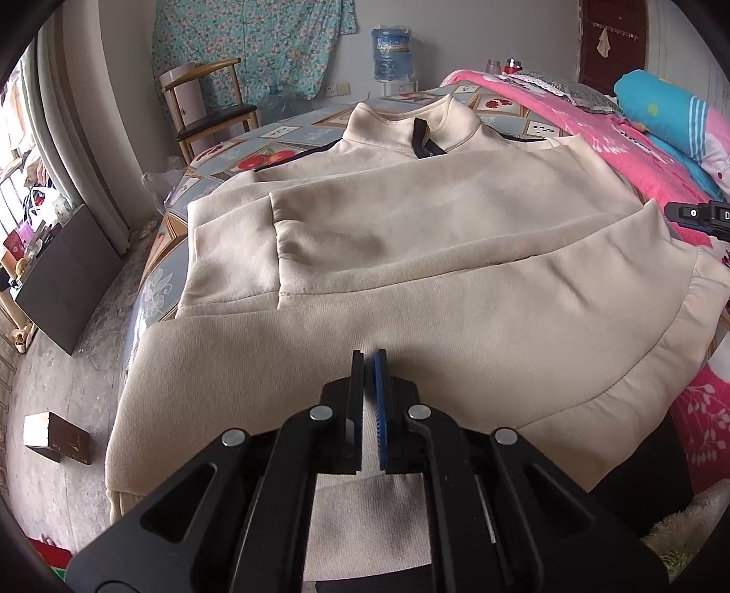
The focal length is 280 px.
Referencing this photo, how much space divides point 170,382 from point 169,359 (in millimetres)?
11

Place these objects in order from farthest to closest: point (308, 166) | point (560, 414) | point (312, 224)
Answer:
point (308, 166)
point (312, 224)
point (560, 414)

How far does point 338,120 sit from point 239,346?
0.47 m

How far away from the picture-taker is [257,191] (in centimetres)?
24.1

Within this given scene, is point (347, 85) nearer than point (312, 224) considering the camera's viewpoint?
No

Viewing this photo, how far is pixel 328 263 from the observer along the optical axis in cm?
16.7

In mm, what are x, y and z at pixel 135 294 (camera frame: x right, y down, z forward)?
(-963, 18, 870)

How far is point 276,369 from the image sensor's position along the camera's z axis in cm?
11.5

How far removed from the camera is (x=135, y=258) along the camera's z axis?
102.2 centimetres

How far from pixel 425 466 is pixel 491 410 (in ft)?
0.18

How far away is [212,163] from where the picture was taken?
0.38 meters

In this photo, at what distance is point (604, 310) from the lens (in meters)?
0.12

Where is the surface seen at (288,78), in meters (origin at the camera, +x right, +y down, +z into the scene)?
(-0.520, -1.404, 1.412)

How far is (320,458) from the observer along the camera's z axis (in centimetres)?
6.6

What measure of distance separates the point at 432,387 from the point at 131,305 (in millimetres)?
1219

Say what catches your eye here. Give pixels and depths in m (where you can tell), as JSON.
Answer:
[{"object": "collar", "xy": [411, 123], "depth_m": 0.292}, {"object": "cream jacket", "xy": [411, 256]}]

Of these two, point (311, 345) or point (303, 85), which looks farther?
point (303, 85)

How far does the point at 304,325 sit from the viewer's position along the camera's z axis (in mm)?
130
